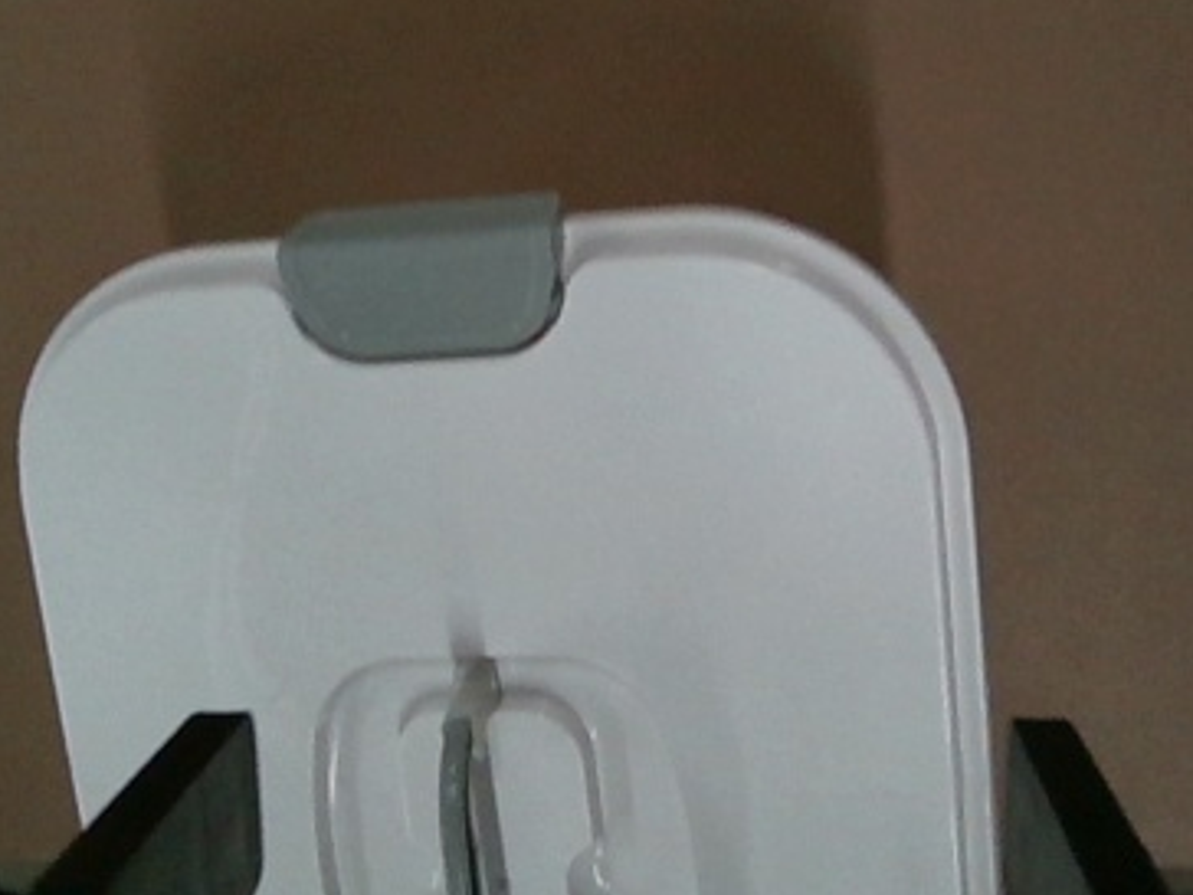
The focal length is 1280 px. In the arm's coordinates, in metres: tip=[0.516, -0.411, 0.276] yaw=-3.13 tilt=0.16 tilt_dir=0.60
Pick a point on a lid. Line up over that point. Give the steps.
Lid: at (735, 493)
Going straight down, the gripper lands at: (738, 486)
Gap right in the image: about -0.001 m
Gap up in the image: about -0.001 m
Image right, in the arm's axes = (cos(yaw), sin(yaw)) = (cos(-3.13), sin(-3.13)) = (-1.000, -0.012)
Image up, in the arm's axes = (-sin(yaw), cos(yaw)) = (0.012, -1.000)
Move = gap right * image right + gap up * image up = -0.001 * (-1.000, -0.012) + (-0.001) * (0.012, -1.000) = (0.001, 0.001) m
Goal = tip + move = (0.516, -0.411) + (0.001, 0.001) = (0.517, -0.410) m
Length of the move = sqrt(0.001^2 + 0.001^2) = 0.001 m
Lined up to begin with (within 0.02 m)? 0.001 < 0.02, so yes
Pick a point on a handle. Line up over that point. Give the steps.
Handle: at (493, 886)
Going straight down, the gripper lands at: (738, 486)
Gap right in the image: about -0.064 m
Gap up in the image: about -0.106 m
Image right, in the arm's axes = (cos(yaw), sin(yaw)) = (cos(-3.13), sin(-3.13)) = (-1.000, -0.012)
Image up, in the arm's axes = (-sin(yaw), cos(yaw)) = (0.012, -1.000)
Move = gap right * image right + gap up * image up = -0.064 * (-1.000, -0.012) + (-0.106) * (0.012, -1.000) = (0.063, 0.107) m
Goal = tip + move = (0.516, -0.411) + (0.063, 0.107) = (0.579, -0.304) m
Length of the move = sqrt(0.063^2 + 0.107^2) = 0.124 m
Lined up to begin with (within 0.02 m)? 0.124 >= 0.02, so no
